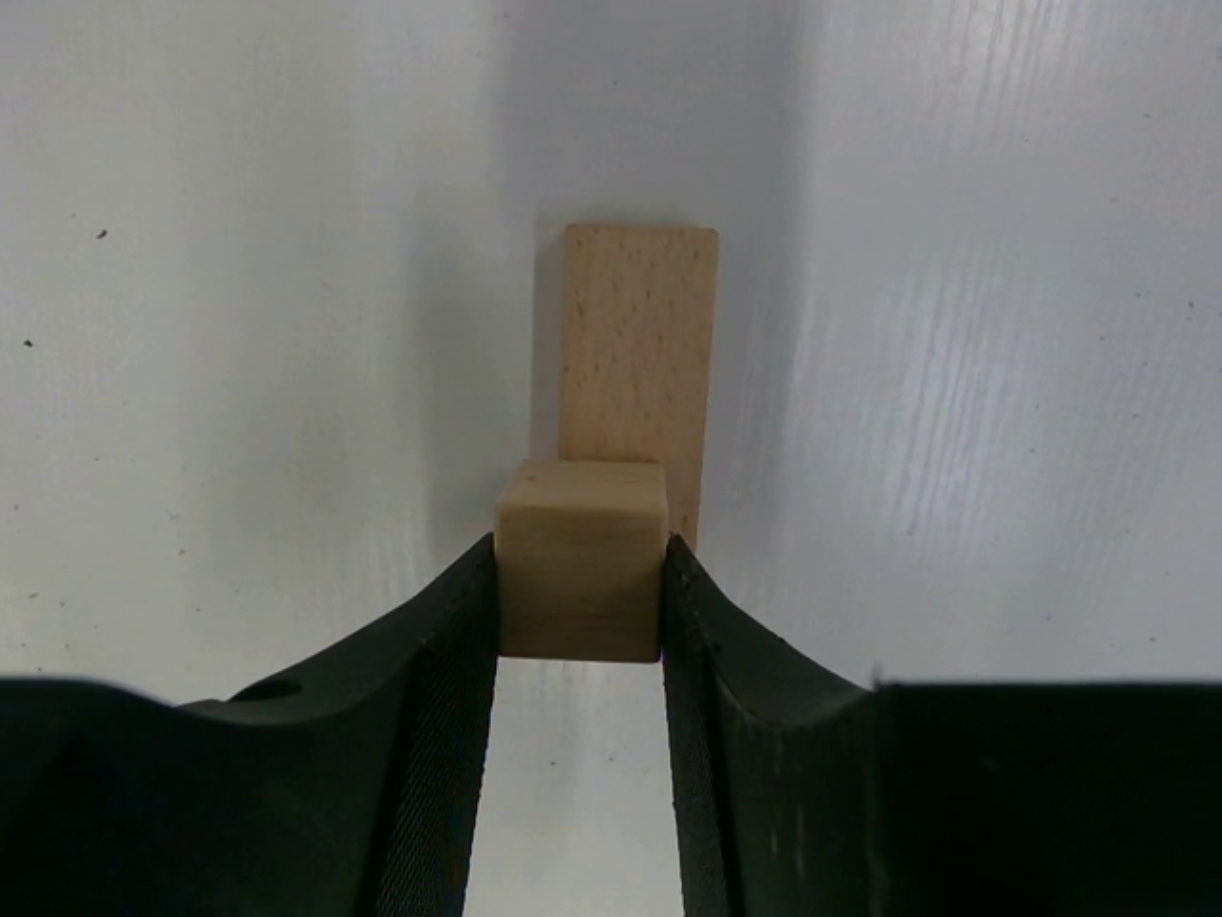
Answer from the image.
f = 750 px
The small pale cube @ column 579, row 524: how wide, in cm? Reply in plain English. The true width of the small pale cube @ column 579, row 524 is 2.8 cm.
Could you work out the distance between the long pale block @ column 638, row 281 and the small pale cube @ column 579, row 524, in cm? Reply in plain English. A straight line from the long pale block @ column 638, row 281 to the small pale cube @ column 579, row 524 would be 5.0 cm long.
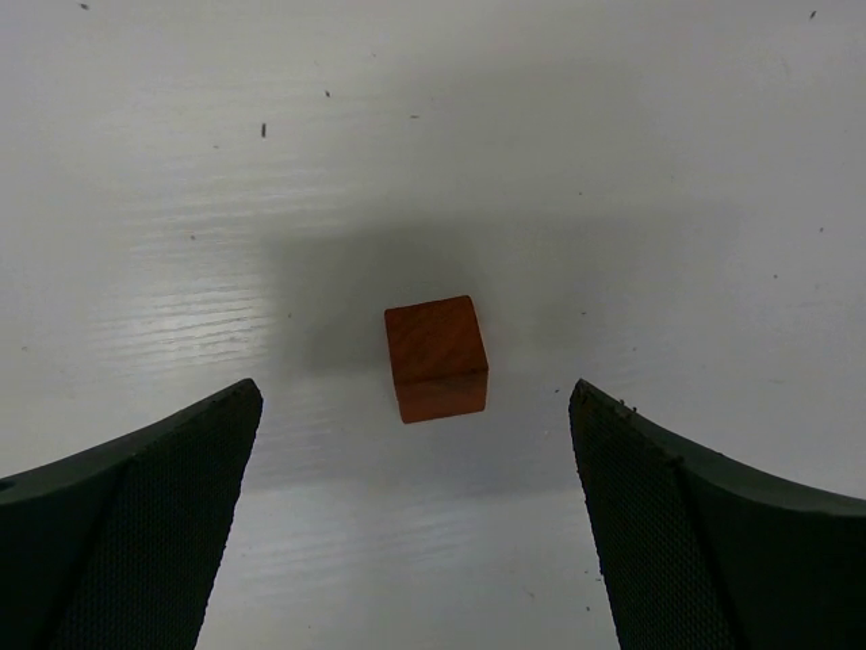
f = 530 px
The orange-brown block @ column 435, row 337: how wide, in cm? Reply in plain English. The true width of the orange-brown block @ column 435, row 337 is 2.9 cm.
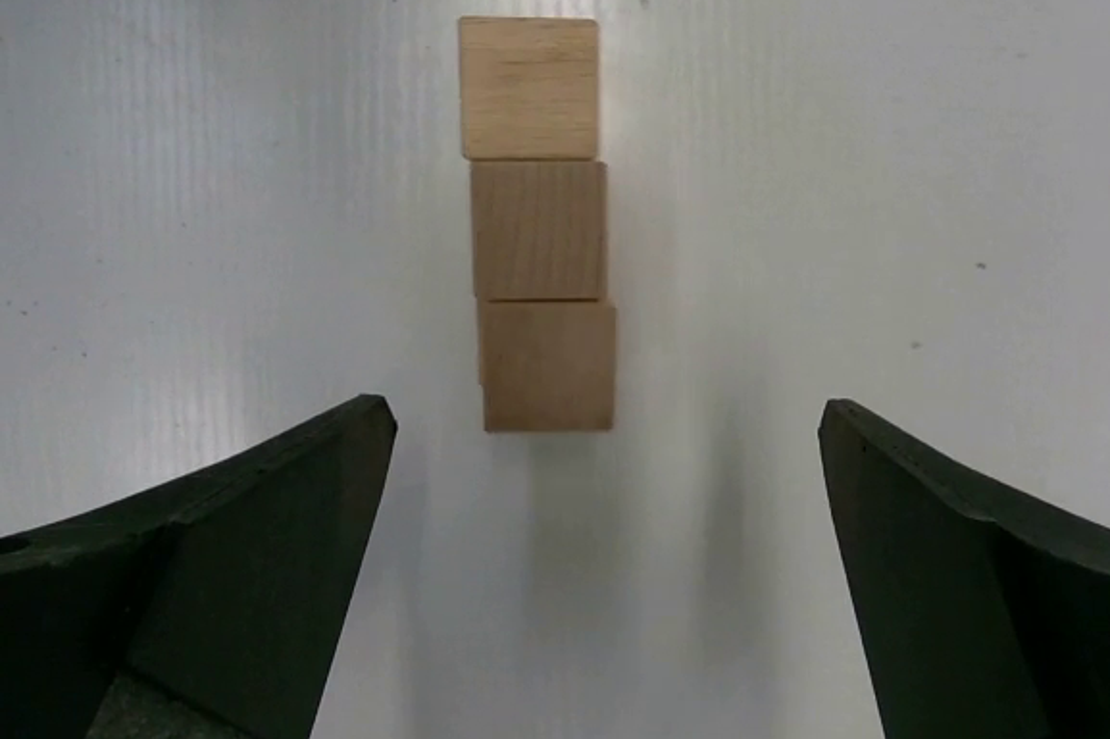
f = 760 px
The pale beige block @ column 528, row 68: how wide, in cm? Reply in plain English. The true width of the pale beige block @ column 528, row 68 is 2.9 cm.
